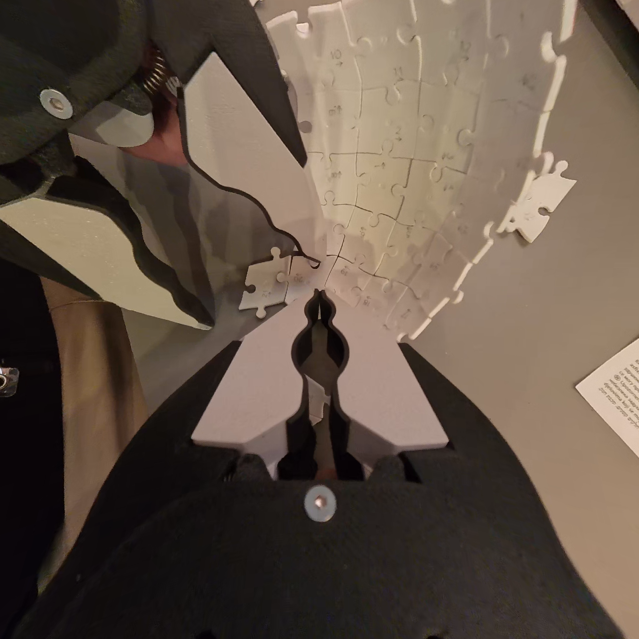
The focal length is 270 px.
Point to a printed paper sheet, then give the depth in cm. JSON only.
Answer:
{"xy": [615, 394], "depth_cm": 13.3}

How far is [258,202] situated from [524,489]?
11.6 cm

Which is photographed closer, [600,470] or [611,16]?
[600,470]

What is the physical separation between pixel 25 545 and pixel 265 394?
0.183m

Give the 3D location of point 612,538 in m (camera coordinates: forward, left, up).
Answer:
(0.126, -0.138, -0.103)

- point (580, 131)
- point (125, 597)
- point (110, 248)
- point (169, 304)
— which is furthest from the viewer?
point (580, 131)

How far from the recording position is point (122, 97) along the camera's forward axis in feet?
0.233

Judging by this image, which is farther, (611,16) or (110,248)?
(611,16)

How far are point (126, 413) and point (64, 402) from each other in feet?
0.110

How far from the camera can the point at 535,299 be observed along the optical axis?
143mm

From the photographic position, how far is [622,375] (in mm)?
134

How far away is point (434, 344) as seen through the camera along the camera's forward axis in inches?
5.76

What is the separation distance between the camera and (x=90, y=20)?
5.9 cm

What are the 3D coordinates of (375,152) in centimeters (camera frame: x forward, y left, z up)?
(12.2, -2.6, 7.6)

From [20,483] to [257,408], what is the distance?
0.162 metres

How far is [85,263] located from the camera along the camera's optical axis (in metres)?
0.100

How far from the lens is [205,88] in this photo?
0.248ft

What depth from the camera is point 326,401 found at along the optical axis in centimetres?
14.8
